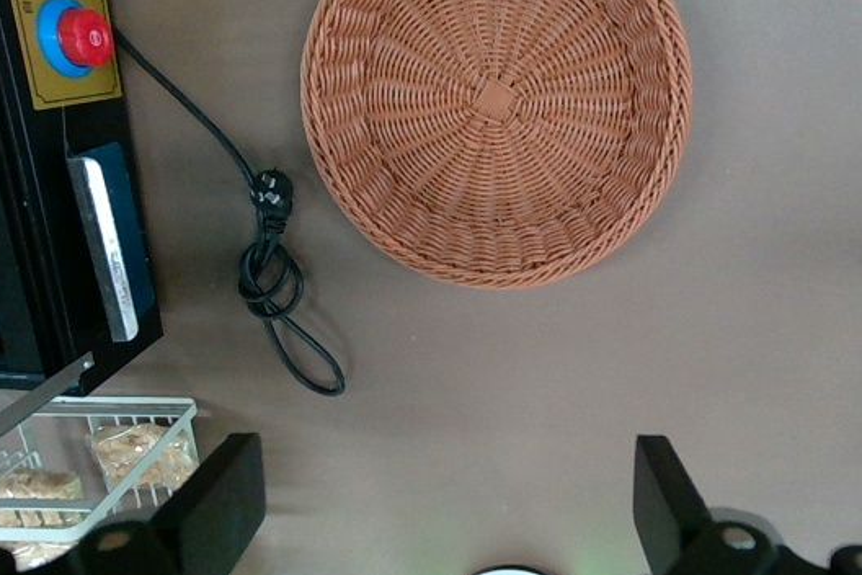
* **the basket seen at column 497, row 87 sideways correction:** right: 0.4 inches
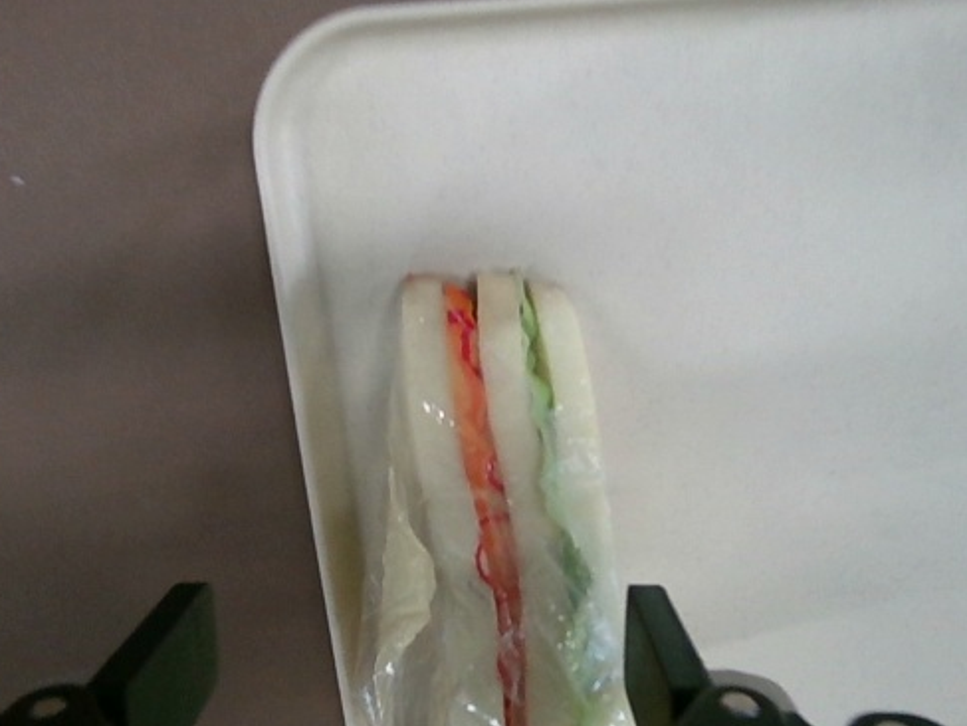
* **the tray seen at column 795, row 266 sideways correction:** right: 4.1 inches
